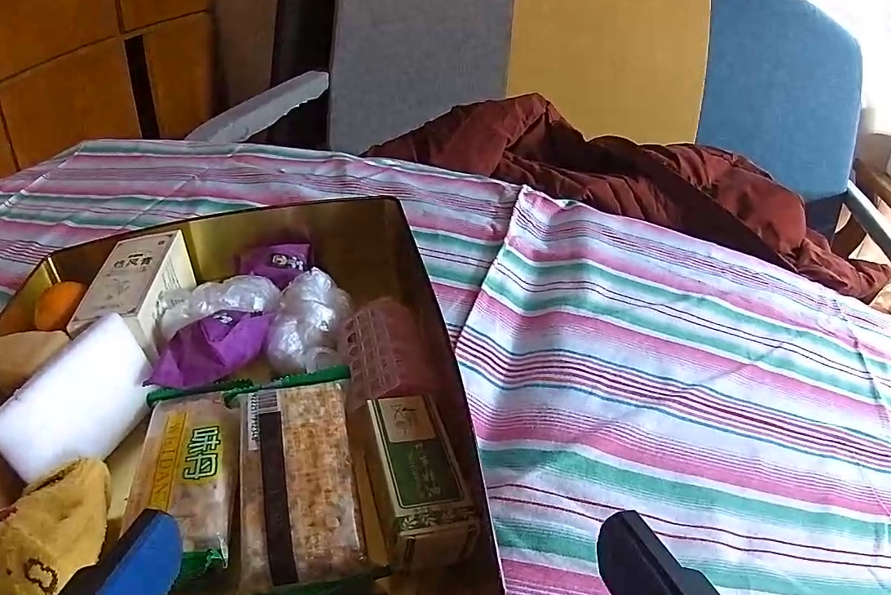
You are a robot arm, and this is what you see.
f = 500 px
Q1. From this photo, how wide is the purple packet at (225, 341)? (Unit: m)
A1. 0.032 m

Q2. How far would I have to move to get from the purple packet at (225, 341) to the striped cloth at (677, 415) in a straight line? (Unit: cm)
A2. 25.0 cm

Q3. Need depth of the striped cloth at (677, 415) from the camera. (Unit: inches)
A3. 10.0 in

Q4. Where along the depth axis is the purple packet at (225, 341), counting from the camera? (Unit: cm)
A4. 23.9 cm

